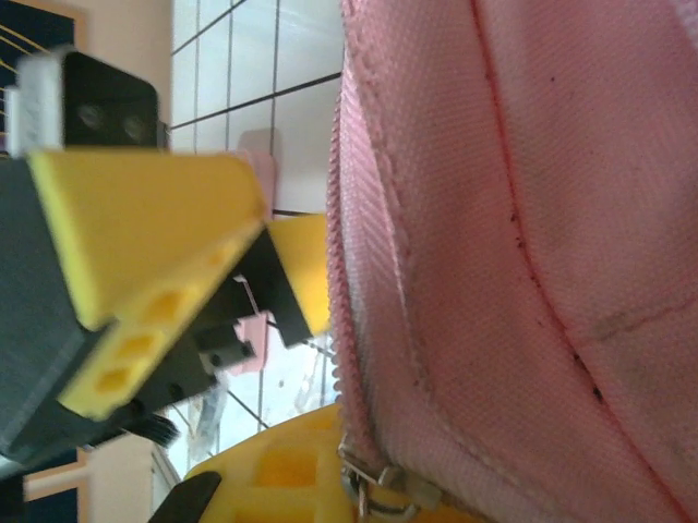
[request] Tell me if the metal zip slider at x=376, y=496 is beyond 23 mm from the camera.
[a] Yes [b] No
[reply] [a] Yes
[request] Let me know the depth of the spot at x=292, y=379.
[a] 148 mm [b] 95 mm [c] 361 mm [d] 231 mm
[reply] [c] 361 mm
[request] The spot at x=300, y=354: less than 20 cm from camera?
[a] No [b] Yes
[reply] [a] No
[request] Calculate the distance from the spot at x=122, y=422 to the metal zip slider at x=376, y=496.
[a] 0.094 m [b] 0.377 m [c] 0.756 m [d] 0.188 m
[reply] [a] 0.094 m
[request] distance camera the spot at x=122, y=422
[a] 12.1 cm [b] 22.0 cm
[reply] [a] 12.1 cm
